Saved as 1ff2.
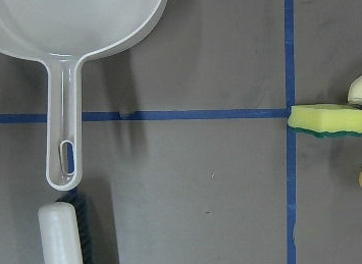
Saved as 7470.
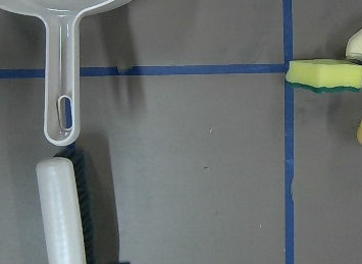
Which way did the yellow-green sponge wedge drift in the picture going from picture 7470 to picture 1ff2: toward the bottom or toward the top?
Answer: Toward the bottom
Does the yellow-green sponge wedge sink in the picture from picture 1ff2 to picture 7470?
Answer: No
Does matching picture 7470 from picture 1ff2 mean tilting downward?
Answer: Yes
